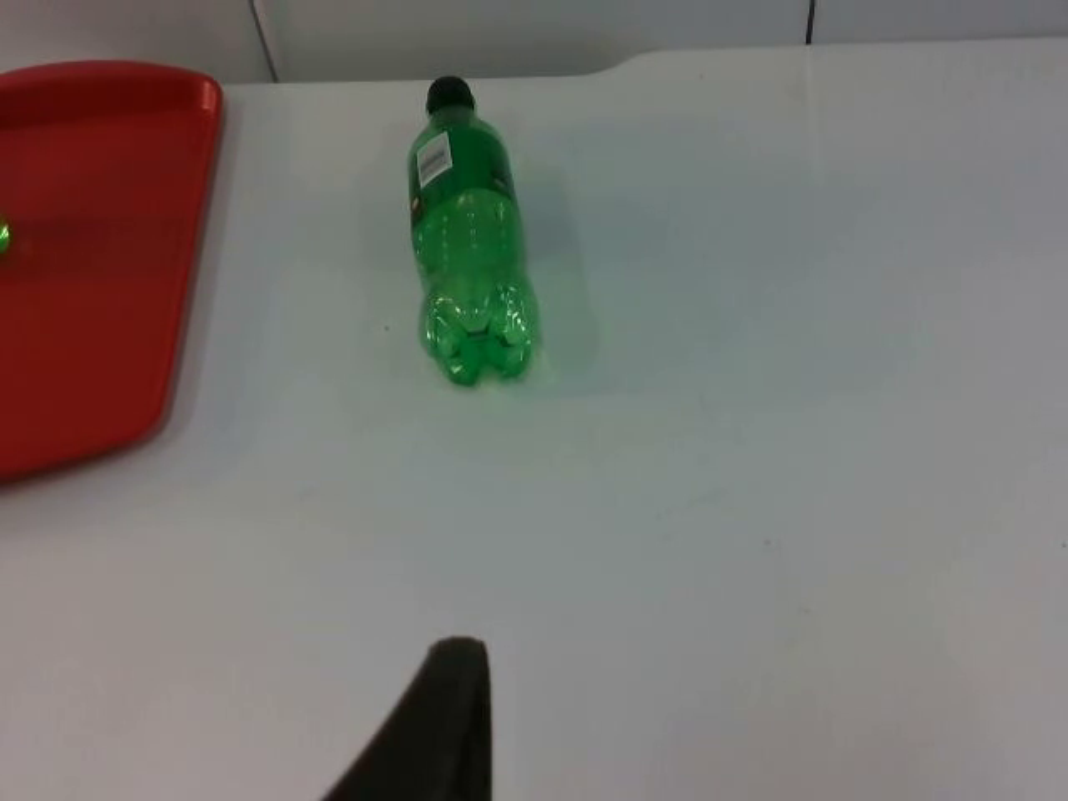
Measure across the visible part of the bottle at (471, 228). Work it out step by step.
Actual span: about 5.9 cm
Opposite edges: (413, 235), (519, 224)
Apparent span = sqrt((519 - 413)^2 + (235 - 224)^2) = 107 px
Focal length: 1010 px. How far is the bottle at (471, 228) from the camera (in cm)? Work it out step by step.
Distance = focal length * actual span / apparent span = 1010 * 5.9 / 107 = 55.7 cm
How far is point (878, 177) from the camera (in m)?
0.622
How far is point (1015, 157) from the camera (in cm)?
62.1
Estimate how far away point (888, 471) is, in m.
0.478
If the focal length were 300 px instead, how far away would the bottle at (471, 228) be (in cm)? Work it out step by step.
Distance = focal length * actual span / apparent span = 300 * 5.9 / 107 = 16.5 cm
